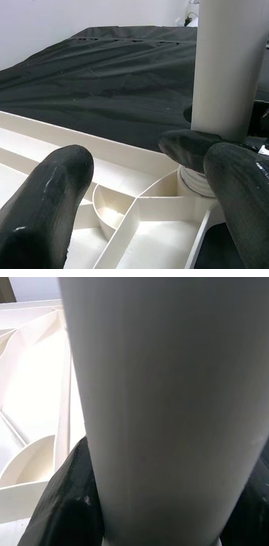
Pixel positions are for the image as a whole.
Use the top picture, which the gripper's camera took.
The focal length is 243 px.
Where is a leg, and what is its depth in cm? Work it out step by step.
Position in the image: (229, 66)
Opposite edges: (195, 65), (260, 71)
Size in the image = √((260 - 195)² + (71 - 65)²) = 65 px
Physical size ≈ 3.4 cm
Distance = focal length × physical size / size in the image = 243 × 3.4 / 65 = 12.7 cm
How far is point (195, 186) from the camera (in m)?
0.15
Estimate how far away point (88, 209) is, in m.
0.16
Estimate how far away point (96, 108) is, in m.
0.31
